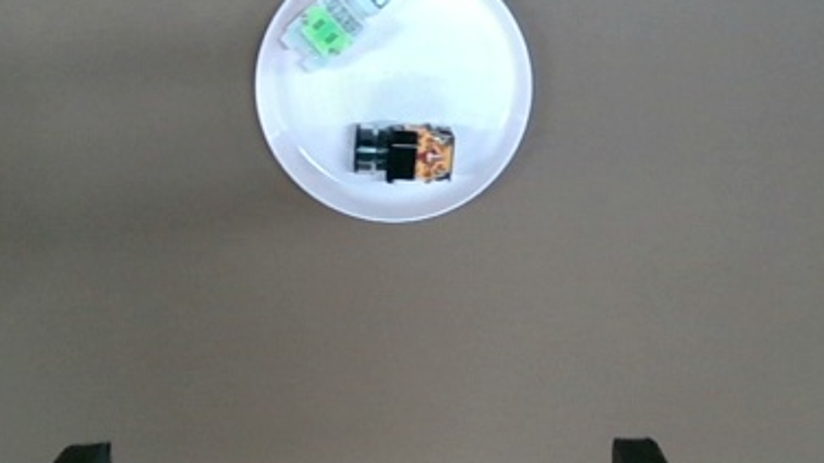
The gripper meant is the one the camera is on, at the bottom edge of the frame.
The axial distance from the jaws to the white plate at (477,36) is 16.6 in.
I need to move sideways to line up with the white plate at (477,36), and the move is 2.2 in right.
